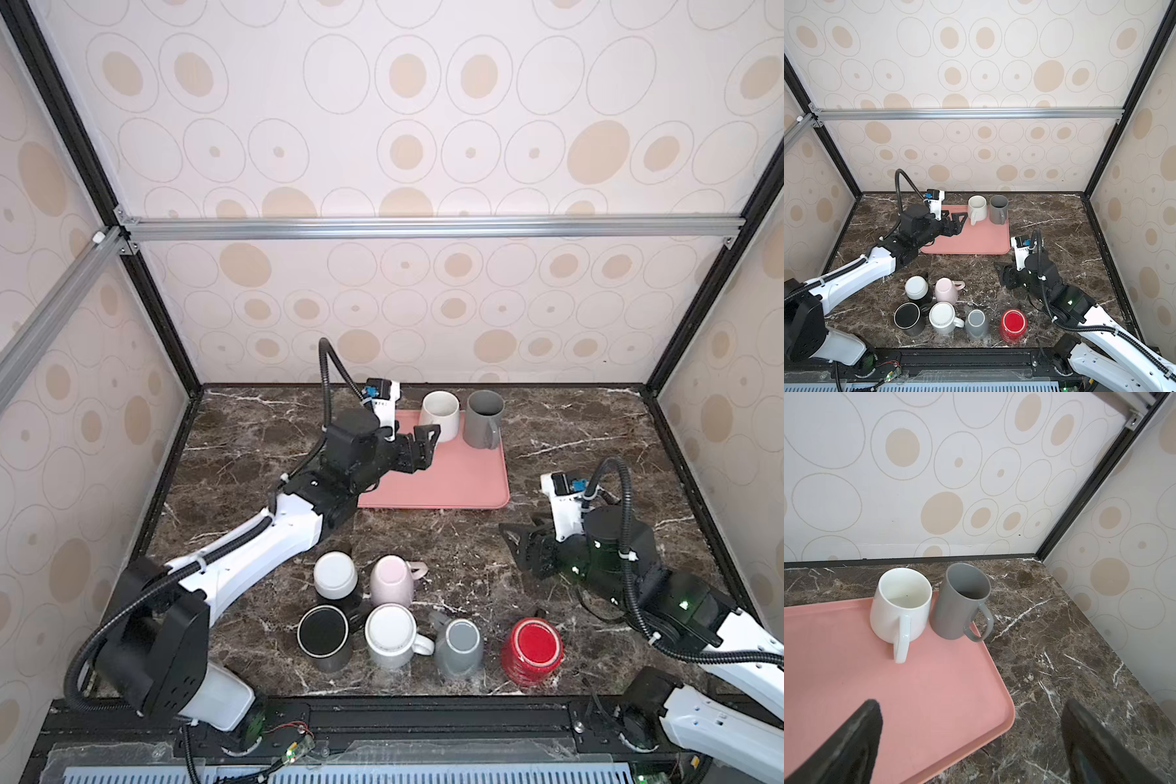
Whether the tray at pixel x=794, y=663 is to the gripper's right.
nope
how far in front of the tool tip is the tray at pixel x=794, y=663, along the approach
162 mm
